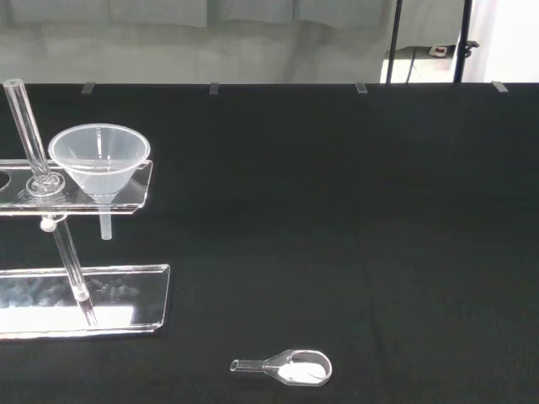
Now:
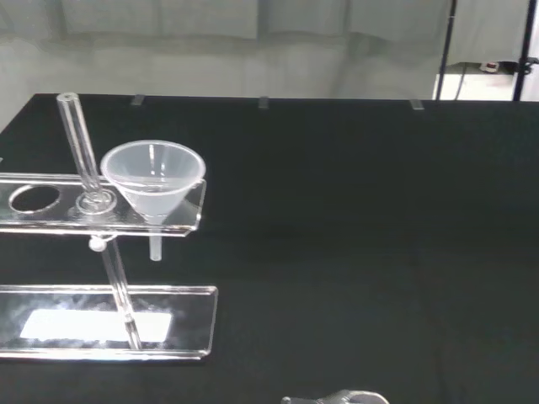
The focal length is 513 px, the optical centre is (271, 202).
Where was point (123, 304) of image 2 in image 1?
[77, 284]
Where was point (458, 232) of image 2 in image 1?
[397, 207]
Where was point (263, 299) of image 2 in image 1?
[214, 274]
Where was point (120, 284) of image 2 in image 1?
[72, 265]
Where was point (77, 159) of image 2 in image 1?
[25, 143]
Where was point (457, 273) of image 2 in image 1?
[395, 244]
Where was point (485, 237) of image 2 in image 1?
[421, 211]
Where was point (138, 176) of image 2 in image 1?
[86, 158]
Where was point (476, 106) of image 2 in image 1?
[417, 90]
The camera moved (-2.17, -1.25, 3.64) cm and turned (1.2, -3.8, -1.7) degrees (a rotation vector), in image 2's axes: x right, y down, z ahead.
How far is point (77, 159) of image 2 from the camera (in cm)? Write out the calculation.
In image 1: (25, 143)
Lens distortion: small
With the camera's turn undone = (25, 143) rotated by (-1.2, 3.8, 1.7) degrees = (68, 149)
Parallax in y = 149 - 159 = -10 px
Pixels from centre = 149 - 202 = -53 px
Depth = (focal length * move down - pixels from centre * move ahead) / parallax = (513 * (-1.25) - (-53) * 3.64) / (-10) = (-641.25 - (-192.92)) / (-10) = -448.33 / (-10) = 44.8 cm
